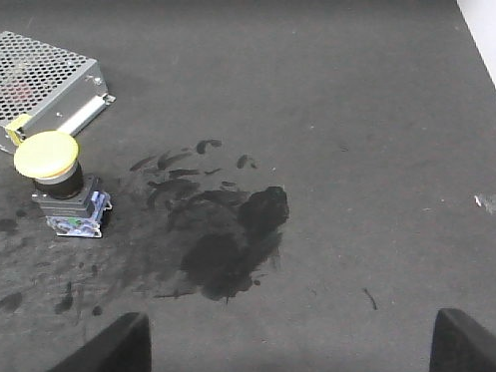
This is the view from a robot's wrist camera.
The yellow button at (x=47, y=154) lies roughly 25.9cm from the fingertips.
